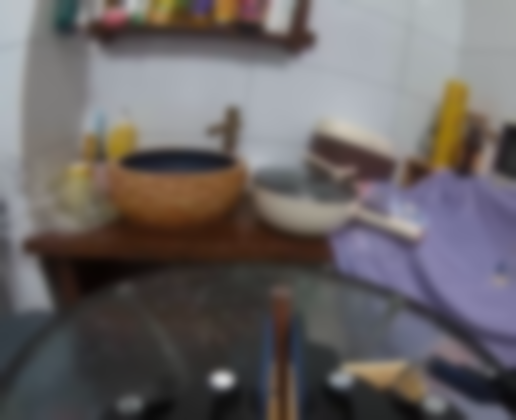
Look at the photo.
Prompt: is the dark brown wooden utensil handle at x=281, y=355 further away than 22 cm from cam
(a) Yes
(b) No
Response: (b)

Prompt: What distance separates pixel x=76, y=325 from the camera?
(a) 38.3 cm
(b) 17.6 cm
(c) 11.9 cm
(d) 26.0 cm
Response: (a)

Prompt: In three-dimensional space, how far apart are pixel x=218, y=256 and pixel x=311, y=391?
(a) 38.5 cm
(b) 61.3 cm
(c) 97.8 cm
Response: (b)

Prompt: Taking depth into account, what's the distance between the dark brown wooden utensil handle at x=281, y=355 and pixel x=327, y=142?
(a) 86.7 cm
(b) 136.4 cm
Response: (a)

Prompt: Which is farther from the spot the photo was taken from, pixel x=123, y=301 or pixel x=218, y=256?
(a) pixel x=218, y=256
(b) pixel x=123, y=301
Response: (a)

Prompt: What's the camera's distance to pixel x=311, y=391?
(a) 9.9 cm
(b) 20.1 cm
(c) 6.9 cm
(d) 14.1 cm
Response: (c)

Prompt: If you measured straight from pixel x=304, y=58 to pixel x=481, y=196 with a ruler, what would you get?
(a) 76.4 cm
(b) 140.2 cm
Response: (a)

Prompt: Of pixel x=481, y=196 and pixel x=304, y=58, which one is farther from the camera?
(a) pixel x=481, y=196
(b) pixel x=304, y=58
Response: (b)

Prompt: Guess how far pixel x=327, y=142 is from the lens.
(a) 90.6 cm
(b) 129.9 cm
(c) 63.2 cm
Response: (a)

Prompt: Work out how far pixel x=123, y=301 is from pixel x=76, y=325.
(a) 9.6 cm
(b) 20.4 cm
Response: (a)

